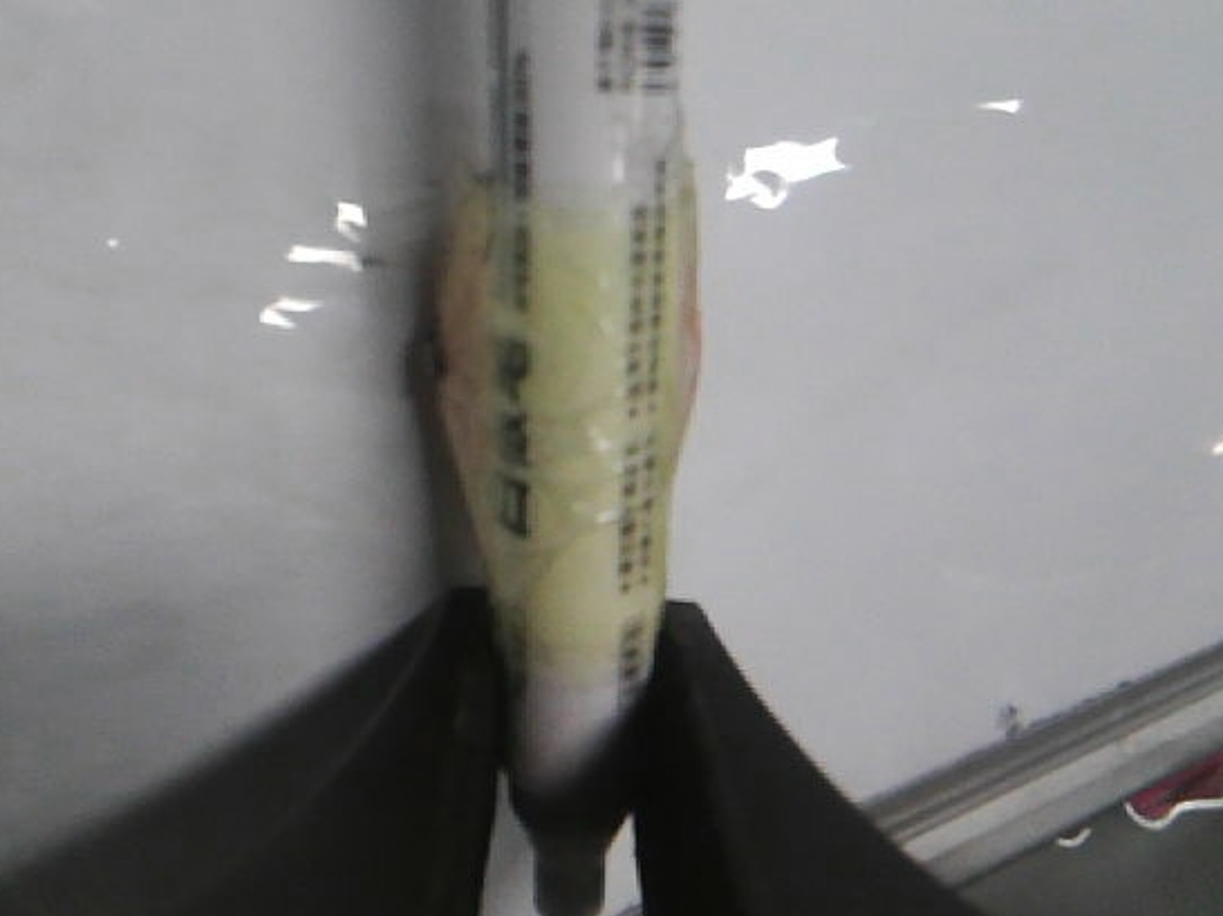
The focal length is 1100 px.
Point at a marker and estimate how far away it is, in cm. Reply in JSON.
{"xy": [567, 287], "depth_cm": 9.1}
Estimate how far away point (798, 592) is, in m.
0.143
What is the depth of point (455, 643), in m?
0.100
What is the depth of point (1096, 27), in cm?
14.2
